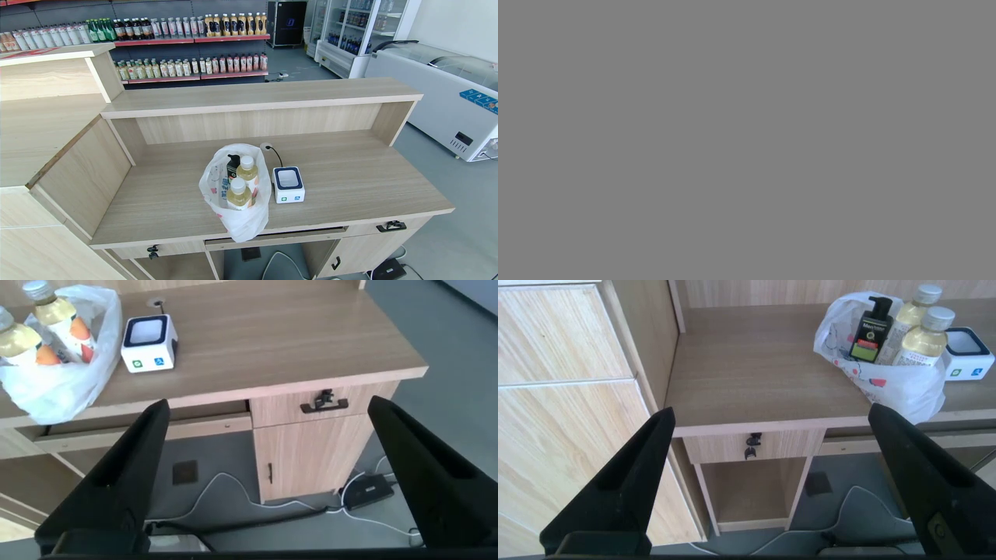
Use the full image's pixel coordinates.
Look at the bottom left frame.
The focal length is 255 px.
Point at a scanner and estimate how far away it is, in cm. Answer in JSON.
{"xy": [148, 343], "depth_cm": 51.4}
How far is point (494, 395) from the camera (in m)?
1.444
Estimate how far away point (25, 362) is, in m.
0.414
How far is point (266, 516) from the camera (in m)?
1.091
